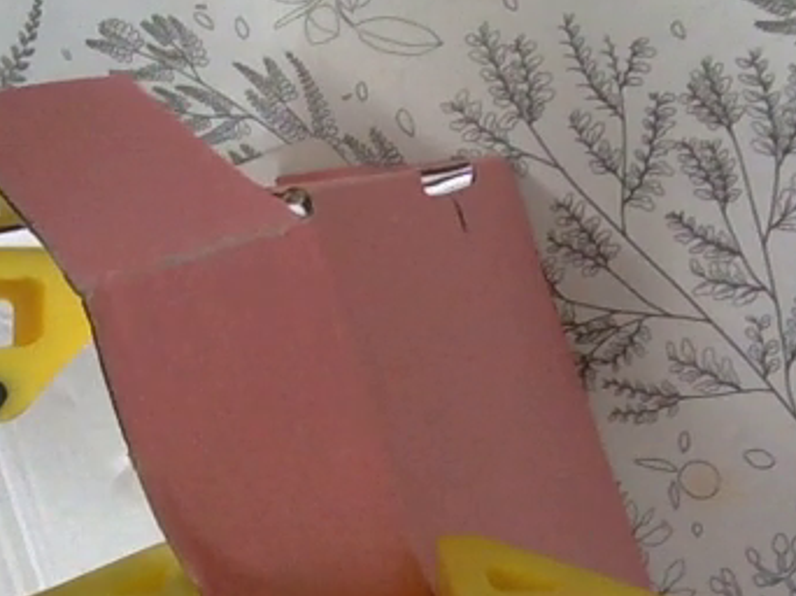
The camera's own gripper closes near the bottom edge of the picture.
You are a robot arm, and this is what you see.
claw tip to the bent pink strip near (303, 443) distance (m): 0.019
